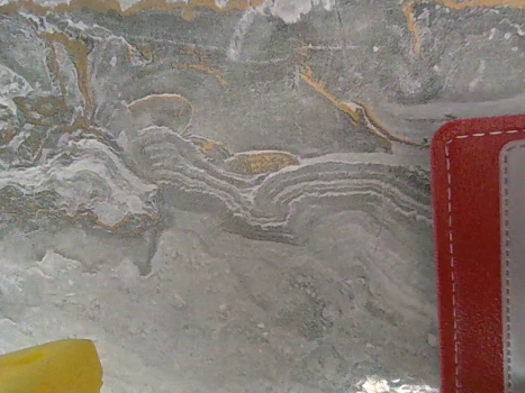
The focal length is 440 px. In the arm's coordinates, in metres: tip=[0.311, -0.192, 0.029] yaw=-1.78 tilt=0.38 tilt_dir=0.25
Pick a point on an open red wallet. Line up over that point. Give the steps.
Open red wallet: at (469, 266)
Where the gripper would land: (327, 338)
Gap right in the image ≈ 0.032 m
Gap up in the image ≈ 0.020 m
Image right, in the arm's axes = (cos(yaw), sin(yaw)) = (cos(-1.78), sin(-1.78)) = (-0.208, -0.978)
Image up, in the arm's axes = (-sin(yaw), cos(yaw)) = (0.978, -0.208)
Move = gap right × image right + gap up × image up = 0.032 × (-0.208, -0.978) + 0.020 × (0.978, -0.208) = (0.013, -0.035) m
New position = tip + move = (0.311, -0.192) + (0.013, -0.035) = (0.324, -0.227) m
Length of the move = √(0.013² + (-0.035)²) = 0.037 m
Lined up before moving (within 0.02 m)? 0.037 ≥ 0.02, so no
